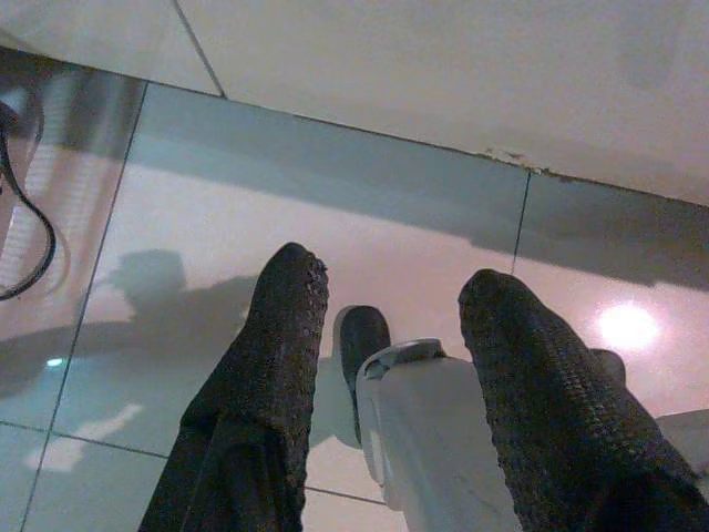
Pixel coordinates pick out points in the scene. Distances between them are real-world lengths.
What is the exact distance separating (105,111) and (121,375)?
0.379 meters

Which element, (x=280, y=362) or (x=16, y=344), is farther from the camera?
(x=16, y=344)

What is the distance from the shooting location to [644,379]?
2.107 ft

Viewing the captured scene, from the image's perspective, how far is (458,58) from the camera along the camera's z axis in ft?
1.279

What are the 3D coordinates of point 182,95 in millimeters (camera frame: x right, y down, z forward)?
(-254, -247, 642)

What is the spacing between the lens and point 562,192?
0.655 m

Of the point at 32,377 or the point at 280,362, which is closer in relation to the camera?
the point at 280,362

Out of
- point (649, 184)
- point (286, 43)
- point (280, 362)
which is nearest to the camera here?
point (280, 362)

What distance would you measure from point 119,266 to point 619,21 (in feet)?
2.100

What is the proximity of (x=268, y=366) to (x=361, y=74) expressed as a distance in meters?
0.435

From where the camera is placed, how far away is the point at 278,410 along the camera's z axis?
0.062 metres

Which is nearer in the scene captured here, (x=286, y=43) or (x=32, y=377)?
(x=286, y=43)

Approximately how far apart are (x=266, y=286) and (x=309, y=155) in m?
0.586

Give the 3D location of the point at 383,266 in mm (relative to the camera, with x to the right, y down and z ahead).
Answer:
(37, -1, 645)

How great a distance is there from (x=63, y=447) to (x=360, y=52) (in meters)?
0.641

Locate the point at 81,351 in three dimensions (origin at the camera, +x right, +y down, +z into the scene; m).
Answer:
(-0.389, 0.119, 0.625)

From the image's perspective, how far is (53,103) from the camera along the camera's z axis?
0.644m

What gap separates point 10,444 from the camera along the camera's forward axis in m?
0.618

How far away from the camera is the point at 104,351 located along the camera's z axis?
626 mm

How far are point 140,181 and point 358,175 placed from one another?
0.315 meters

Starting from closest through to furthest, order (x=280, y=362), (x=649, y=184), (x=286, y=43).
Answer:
(x=280, y=362)
(x=286, y=43)
(x=649, y=184)

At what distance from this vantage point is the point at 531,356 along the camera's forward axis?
7.2 cm

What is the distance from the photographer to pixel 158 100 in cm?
64.4
